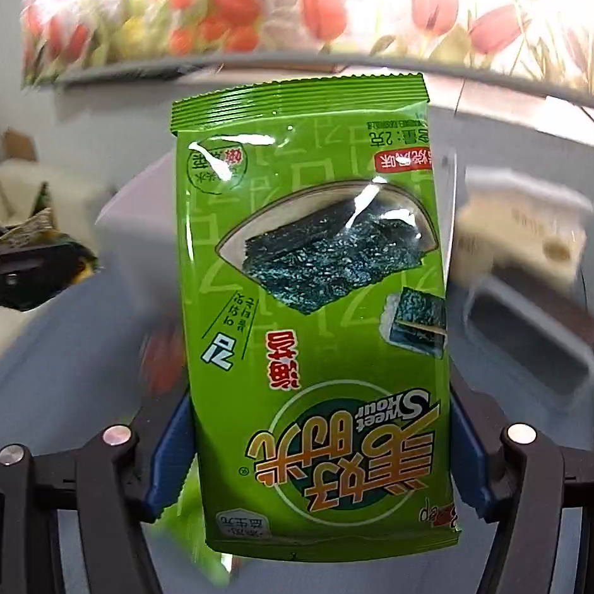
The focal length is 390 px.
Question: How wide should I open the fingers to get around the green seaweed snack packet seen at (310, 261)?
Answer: 2.6 inches

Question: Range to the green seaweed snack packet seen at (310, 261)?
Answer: 3.8 inches

